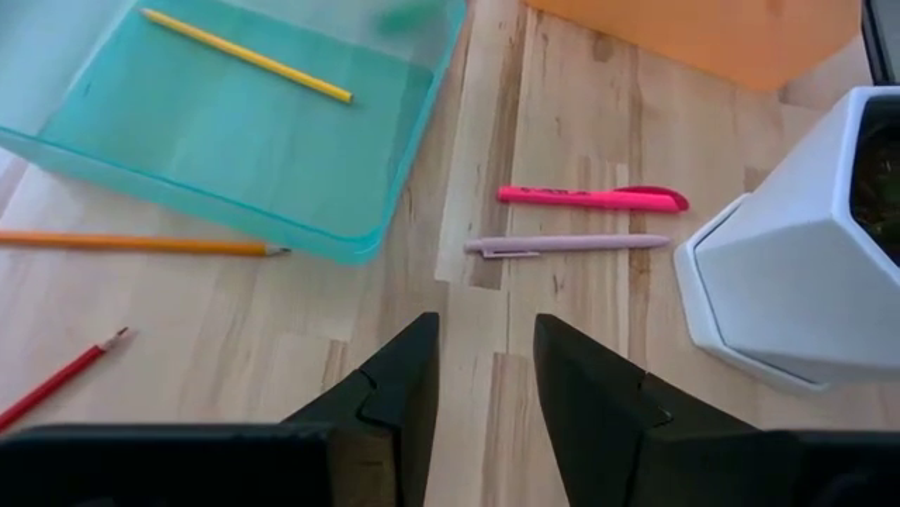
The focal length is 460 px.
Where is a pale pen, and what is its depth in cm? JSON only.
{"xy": [563, 245], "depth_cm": 31.1}
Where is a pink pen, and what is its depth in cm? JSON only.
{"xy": [591, 199], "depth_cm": 31.9}
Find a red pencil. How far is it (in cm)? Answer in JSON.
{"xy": [56, 379], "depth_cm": 24.9}
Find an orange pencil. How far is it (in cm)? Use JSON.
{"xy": [134, 244], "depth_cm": 27.8}
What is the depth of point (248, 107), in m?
0.319
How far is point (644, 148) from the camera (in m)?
0.349
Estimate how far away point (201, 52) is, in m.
0.328
